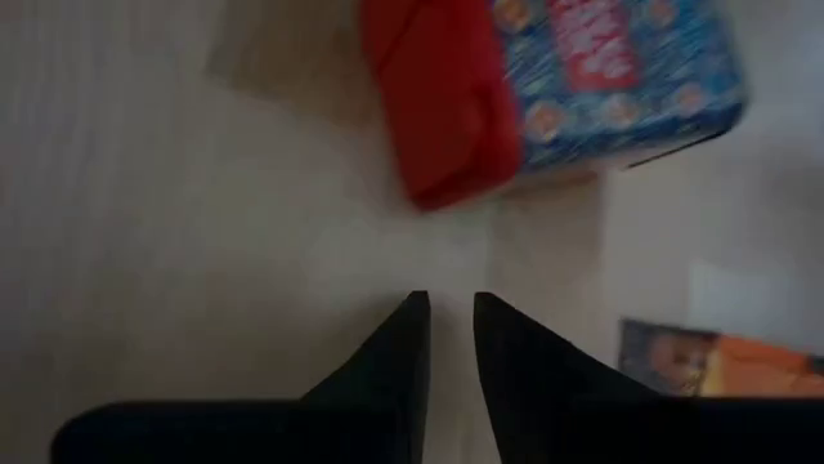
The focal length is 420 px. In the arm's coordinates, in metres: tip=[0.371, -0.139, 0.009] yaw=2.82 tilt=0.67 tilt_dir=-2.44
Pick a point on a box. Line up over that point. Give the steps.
Box: pixel (554, 90)
Going straight down, the gripper lands at: (440, 309)
Error right in the picture ≈ 0.002 m
Error up in the picture ≈ 0.042 m
Picture right, in the arm's axes = (cos(yaw), sin(yaw)) = (cos(2.82), sin(2.82)) = (-0.949, 0.316)
Picture up, in the arm's axes = (-sin(yaw), cos(yaw)) = (-0.316, -0.949)
Move = error right × picture right + error up × picture up = 0.002 × (-0.949, 0.316) + 0.042 × (-0.316, -0.949) = (-0.015, -0.039) m
New position = tip + move = (0.371, -0.139) + (-0.015, -0.039) = (0.356, -0.178) m
Distance to move = √((-0.015)² + (-0.039)²) = 0.042 m
Lined up to begin with (within 0.02 m)? 0.042 ≥ 0.02, so no
